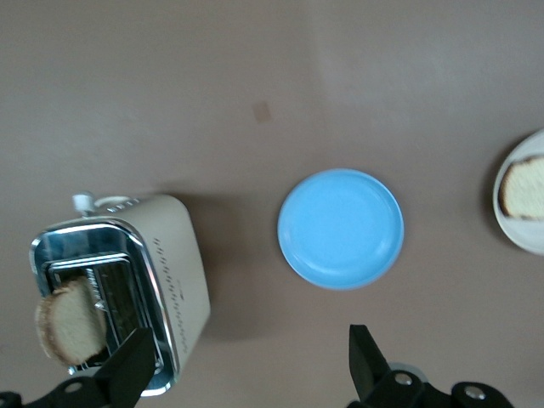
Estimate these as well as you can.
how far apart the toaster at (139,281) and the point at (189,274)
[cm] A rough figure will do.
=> 10
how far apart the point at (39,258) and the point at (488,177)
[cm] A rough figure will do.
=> 65
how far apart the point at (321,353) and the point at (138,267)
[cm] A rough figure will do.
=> 38
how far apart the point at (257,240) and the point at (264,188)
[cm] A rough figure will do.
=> 9
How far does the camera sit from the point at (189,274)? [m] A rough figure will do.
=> 0.50
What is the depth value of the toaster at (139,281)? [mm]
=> 398
